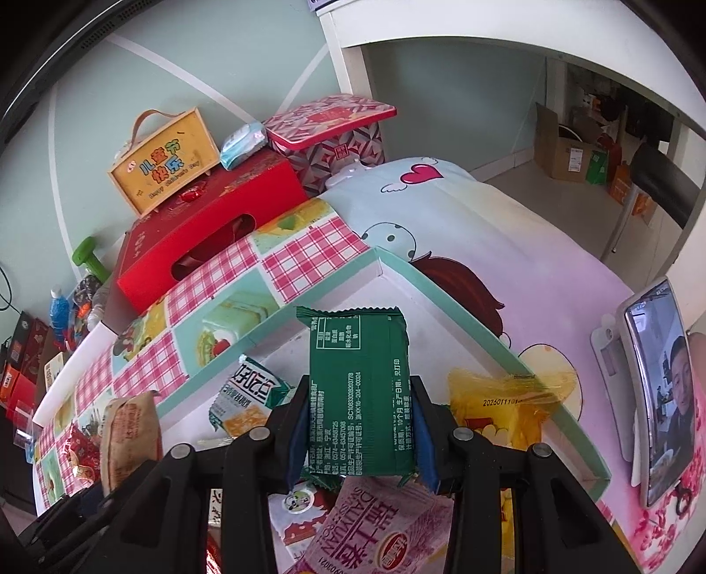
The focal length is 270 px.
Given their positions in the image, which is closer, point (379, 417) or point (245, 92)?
point (379, 417)

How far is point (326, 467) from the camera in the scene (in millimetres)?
88

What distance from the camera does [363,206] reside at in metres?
0.291

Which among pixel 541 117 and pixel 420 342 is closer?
pixel 420 342

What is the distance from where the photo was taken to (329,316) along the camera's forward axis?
0.122m

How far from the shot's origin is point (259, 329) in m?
0.197

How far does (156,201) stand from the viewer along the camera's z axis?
15.15 inches

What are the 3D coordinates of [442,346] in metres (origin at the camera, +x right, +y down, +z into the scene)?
(0.059, 0.024, 0.181)

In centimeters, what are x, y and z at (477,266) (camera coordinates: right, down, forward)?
(10.2, -3.8, 21.3)

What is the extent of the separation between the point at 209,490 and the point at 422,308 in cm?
17.7

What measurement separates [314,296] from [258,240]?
0.409 feet

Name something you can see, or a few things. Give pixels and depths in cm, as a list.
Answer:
- green pack [360,389]: 10.4 cm
- tray [483,333]: 15.3 cm

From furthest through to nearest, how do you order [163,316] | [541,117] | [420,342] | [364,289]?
[541,117] > [163,316] > [364,289] > [420,342]

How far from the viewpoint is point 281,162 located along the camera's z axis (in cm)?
35.6

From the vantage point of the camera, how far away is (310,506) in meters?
0.120

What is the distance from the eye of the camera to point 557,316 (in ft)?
0.566

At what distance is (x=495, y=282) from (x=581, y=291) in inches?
3.39

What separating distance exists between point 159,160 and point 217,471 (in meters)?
0.533
